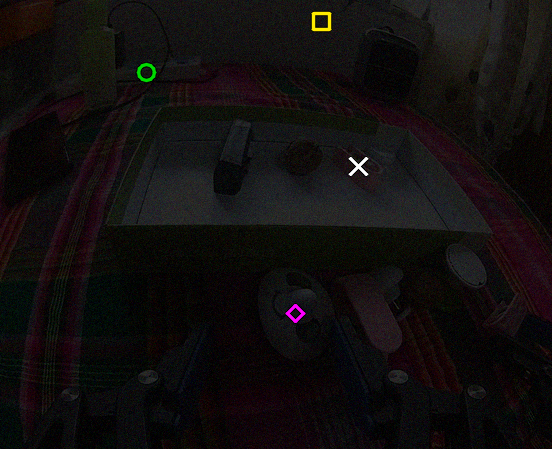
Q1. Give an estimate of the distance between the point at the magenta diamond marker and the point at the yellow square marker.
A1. 67.1 centimeters

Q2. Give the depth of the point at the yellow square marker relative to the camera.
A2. 52.4 centimeters

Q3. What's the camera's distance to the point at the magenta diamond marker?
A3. 11.0 centimeters

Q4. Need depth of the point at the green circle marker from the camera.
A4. 35.0 centimeters

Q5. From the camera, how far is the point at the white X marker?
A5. 21.5 centimeters

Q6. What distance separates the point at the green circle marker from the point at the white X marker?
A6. 35.3 centimeters

